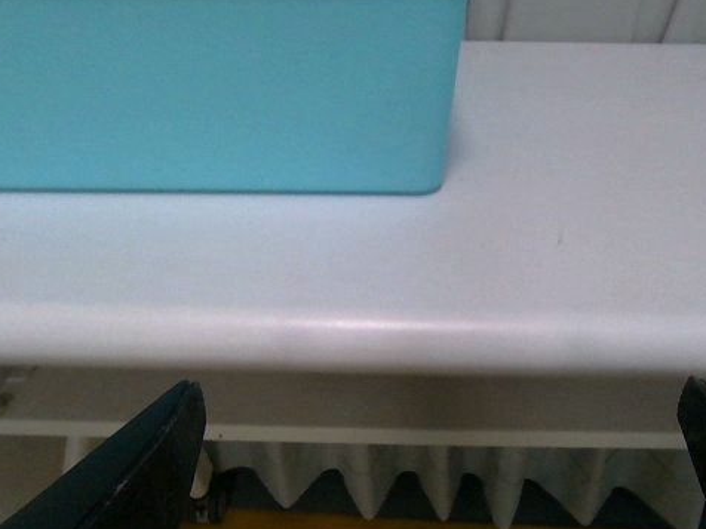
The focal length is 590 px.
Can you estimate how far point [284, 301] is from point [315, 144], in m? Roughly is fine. 0.09
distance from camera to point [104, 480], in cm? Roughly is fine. 7
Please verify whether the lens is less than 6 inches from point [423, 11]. No.
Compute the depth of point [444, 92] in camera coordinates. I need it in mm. 280
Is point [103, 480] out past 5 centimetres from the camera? Yes.
